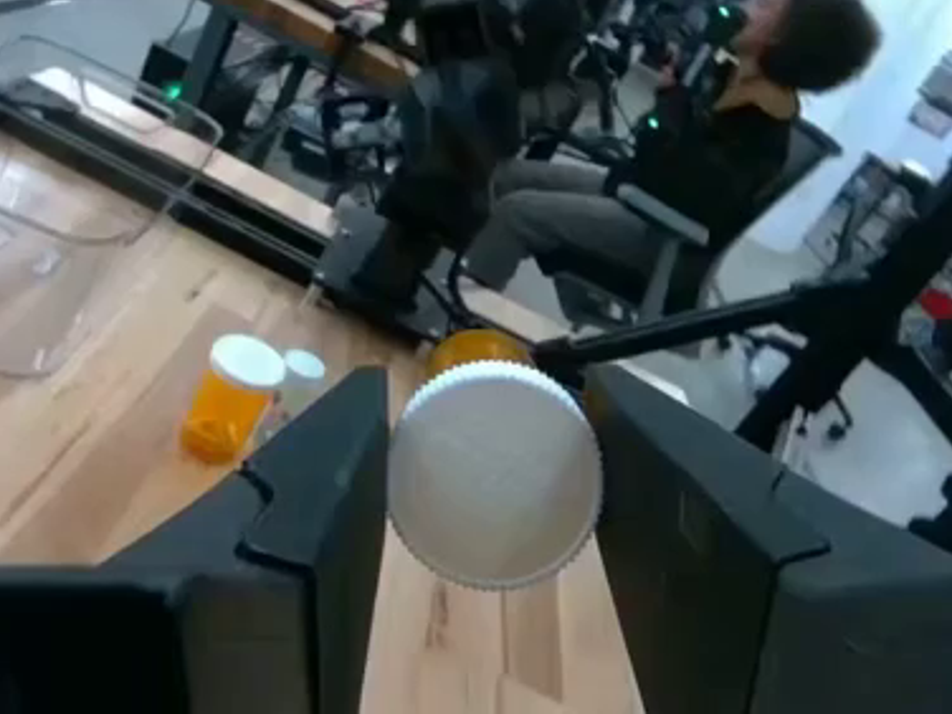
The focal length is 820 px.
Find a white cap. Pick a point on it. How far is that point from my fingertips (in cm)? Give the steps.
Where the fingertips would meet: pixel (496, 408), depth ~ 11.0 cm
White cap: pixel (497, 457), depth ~ 9.1 cm
Ahead = object depth - fingertip depth = 9.1 - 11.0 = -1.9 cm
Right of the fingertips ~ -0.2 cm
Down from the fingertips ~ 0.2 cm
Total distance = sqrt(ahead**2 + right**2 + down**2) = sqrt((-1.9)**2 + (-0.2)**2 + 0.2**2) = 1.9 cm
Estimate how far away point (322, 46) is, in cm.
165.4
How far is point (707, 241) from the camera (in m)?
1.917
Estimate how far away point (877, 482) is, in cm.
322.9
